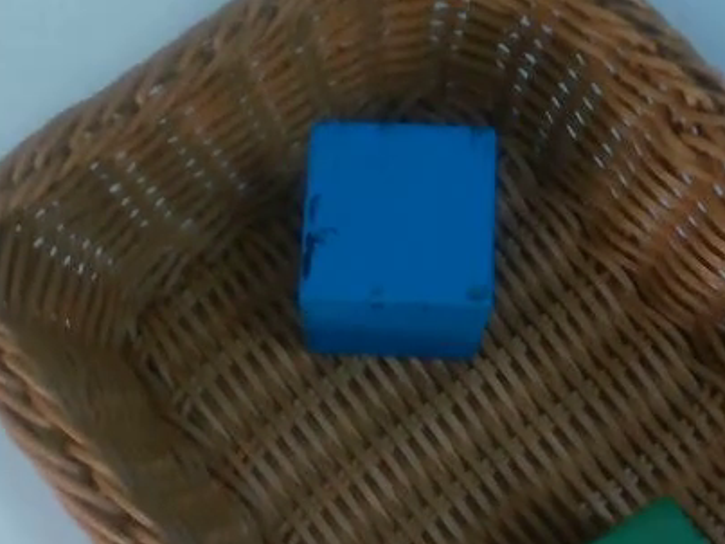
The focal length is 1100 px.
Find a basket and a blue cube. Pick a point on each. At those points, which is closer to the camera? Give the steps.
Basket: pixel (691, 346), depth ≈ 32.3 cm
Blue cube: pixel (396, 283), depth ≈ 27.8 cm
Compare the depths: 27.8 < 32.3
Closer: blue cube
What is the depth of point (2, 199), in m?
0.28
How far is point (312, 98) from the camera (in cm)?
32.7
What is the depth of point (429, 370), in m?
0.33
